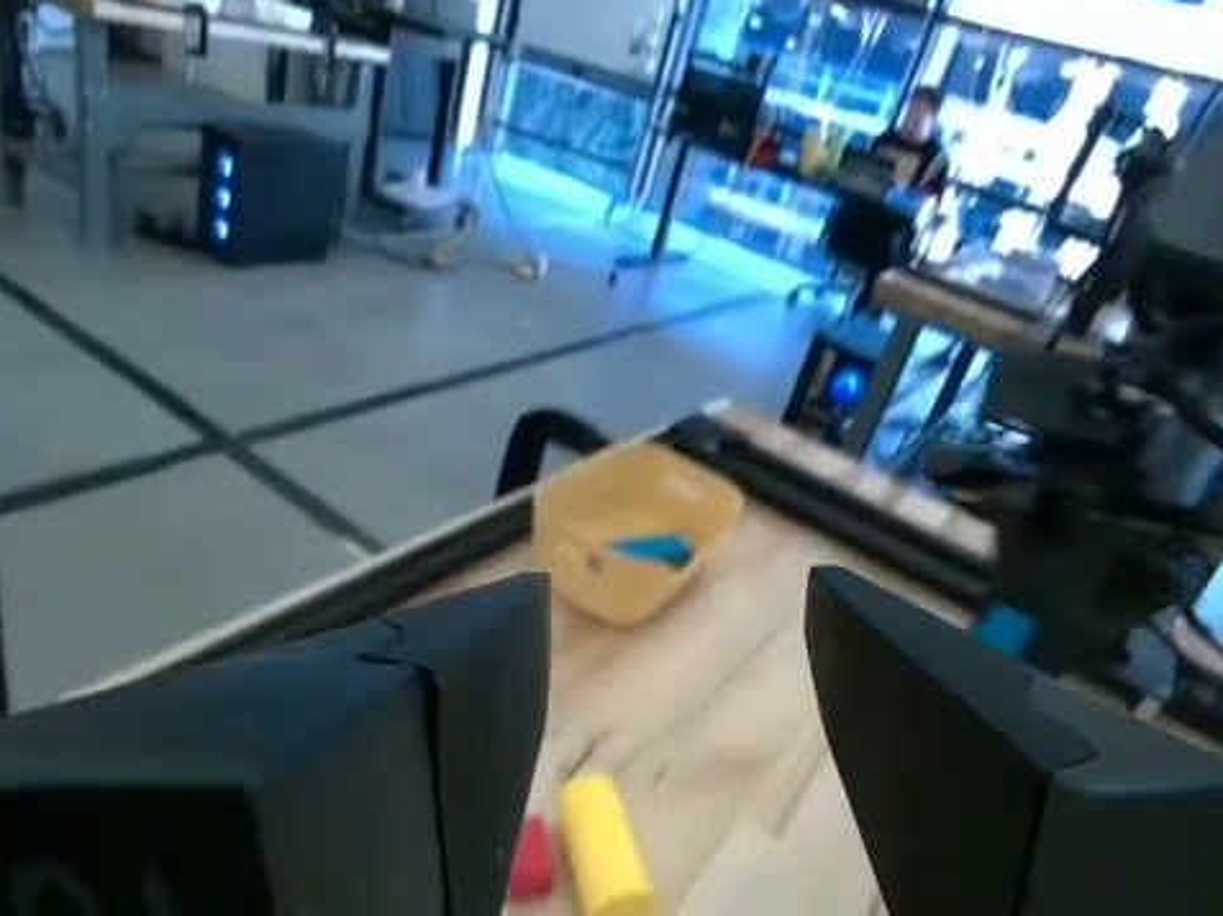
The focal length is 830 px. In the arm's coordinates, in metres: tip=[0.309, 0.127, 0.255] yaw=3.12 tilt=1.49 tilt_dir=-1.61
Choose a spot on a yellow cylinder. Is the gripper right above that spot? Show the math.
Yellow cylinder: at (606, 863)
Where the gripper would land: below the picture
Error right in the picture ≈ 0.056 m
Error up in the picture ≈ 0.154 m
Picture right, in the arm's axes = (cos(yaw), sin(yaw)) = (cos(3.12), sin(3.12)) = (-1.000, 0.022)
Picture up, in the arm's axes = (-sin(yaw), cos(yaw)) = (-0.022, -1.000)
Move = error right * picture right + error up * picture up = 0.056 * (-1.000, 0.022) + 0.154 * (-0.022, -1.000) = (-0.059, -0.153) m
Target = tip + move = (0.309, 0.127) + (-0.059, -0.153) = (0.250, -0.026) m
Length of the move = sqrt((-0.059)^2 + (-0.153)^2) = 0.164 m
Lined up (within 0.02 m)? 0.164 >= 0.02, so no
